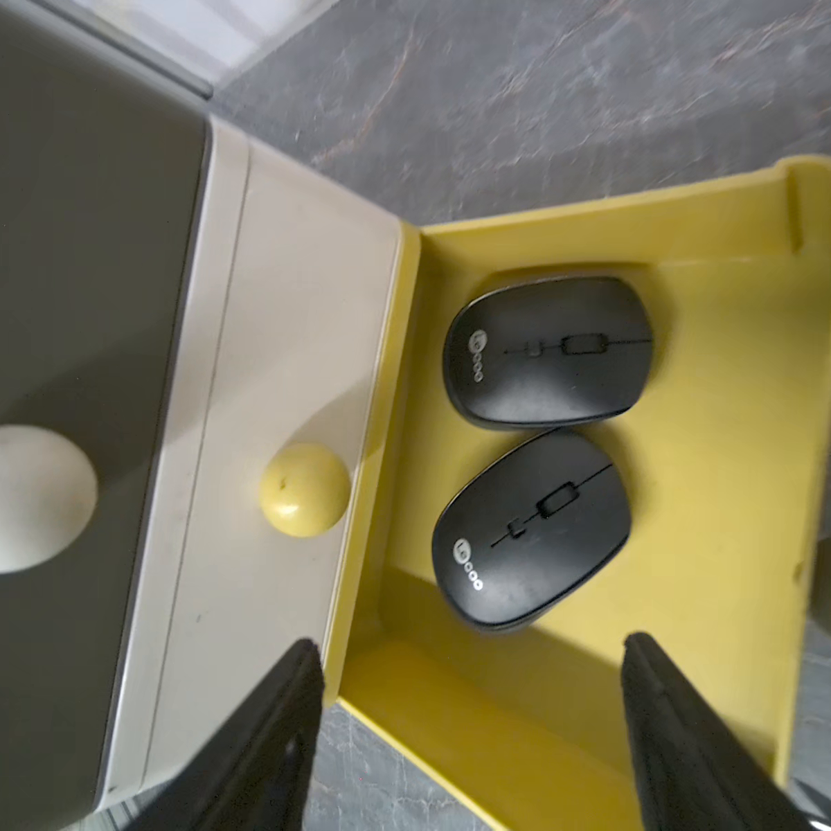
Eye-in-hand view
**Question:** How far are the tips of the gripper jaws from the black mice @ [532, 526]? Answer in a sentence.
**Answer:** The distance from the fingertips to the black mice @ [532, 526] is 9.2 cm.

**Question:** Which way is the yellow knob @ [307, 480] from the fingertips, left or right, and how far? Answer in a sentence.
**Answer:** The horizontal offset in the image from the tool tip to the yellow knob @ [307, 480] is 5.0 cm to the left.

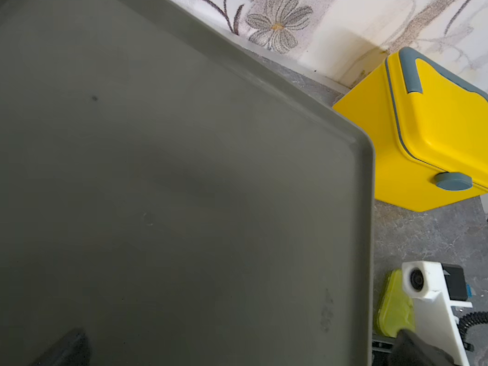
**Question:** How far are the tips of the gripper jaws from the yellow plastic box @ [428, 119]? Answer in a sentence.
**Answer:** The distance from the fingertips to the yellow plastic box @ [428, 119] is 38.1 cm.

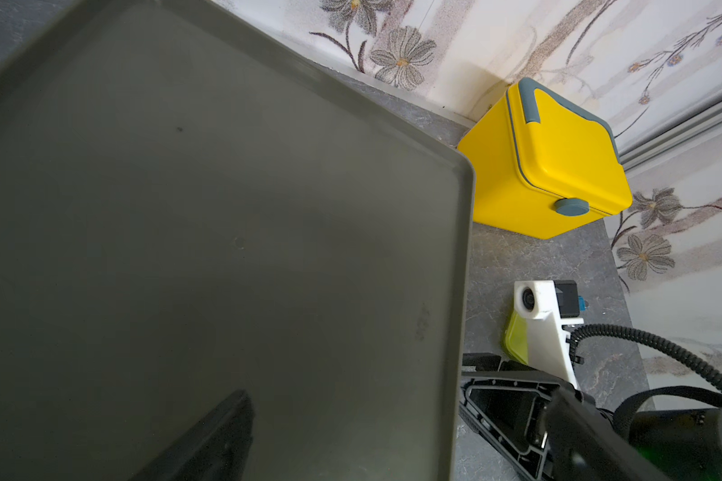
**Question:** How far are the tips of the gripper jaws from the yellow plastic box @ [540, 151]? Answer in a sentence.
**Answer:** The distance from the fingertips to the yellow plastic box @ [540, 151] is 36.5 cm.

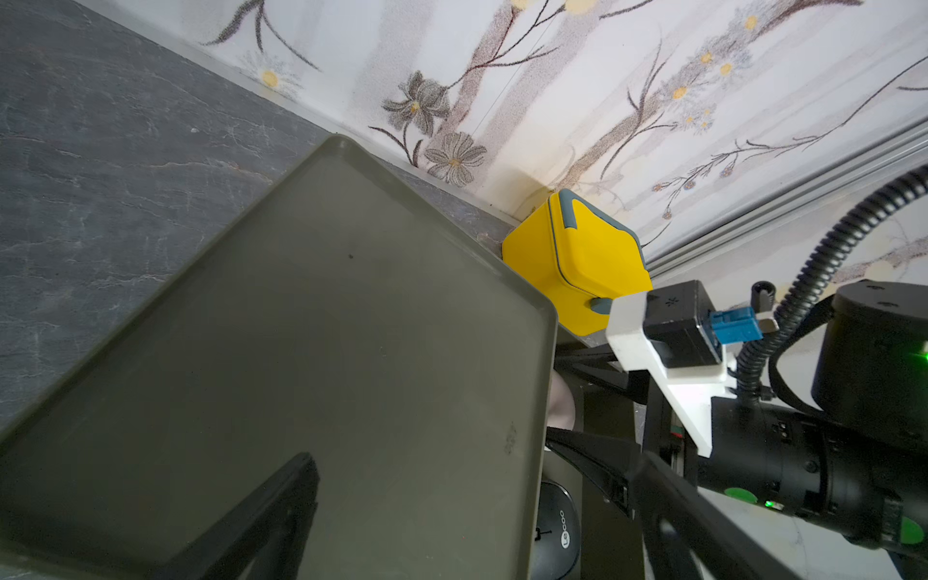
**Question:** How far are the tips of the gripper jaws from the black mouse @ [556, 546]? Answer in a sentence.
**Answer:** The distance from the fingertips to the black mouse @ [556, 546] is 17.8 cm.

